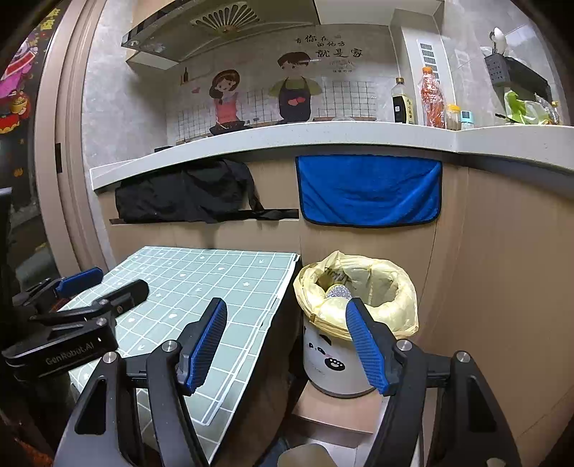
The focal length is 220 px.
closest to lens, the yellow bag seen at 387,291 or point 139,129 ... yellow bag seen at 387,291
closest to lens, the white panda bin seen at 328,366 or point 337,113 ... white panda bin seen at 328,366
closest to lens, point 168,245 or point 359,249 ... point 359,249
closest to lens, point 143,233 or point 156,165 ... point 156,165
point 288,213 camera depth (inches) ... 22.7
